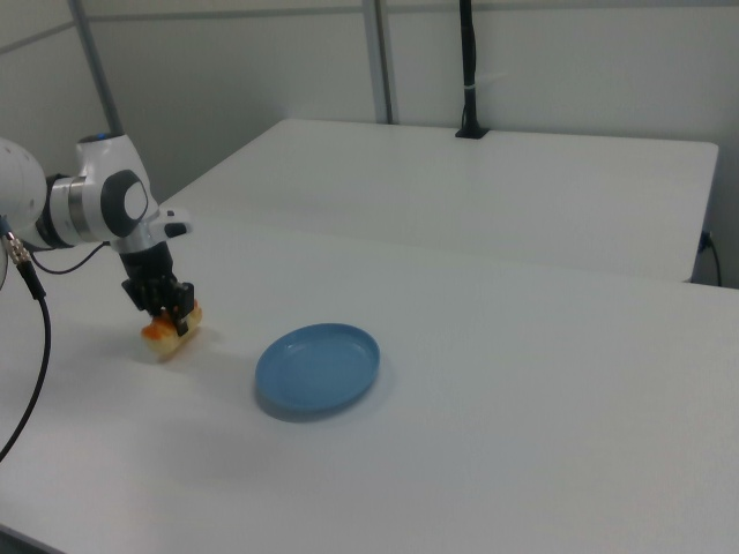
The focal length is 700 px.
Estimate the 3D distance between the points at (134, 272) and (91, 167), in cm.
20.0
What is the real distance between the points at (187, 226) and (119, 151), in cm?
15.7
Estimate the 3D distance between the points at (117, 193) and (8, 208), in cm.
24.9
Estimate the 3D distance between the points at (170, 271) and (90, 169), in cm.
22.5
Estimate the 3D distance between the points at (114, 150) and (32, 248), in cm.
18.1
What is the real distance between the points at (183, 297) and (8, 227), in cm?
40.6
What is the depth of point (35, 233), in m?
0.968
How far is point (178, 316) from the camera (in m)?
1.180
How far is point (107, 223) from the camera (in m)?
0.963
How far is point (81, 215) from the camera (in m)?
0.955
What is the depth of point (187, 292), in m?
1.146
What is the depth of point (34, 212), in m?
0.767
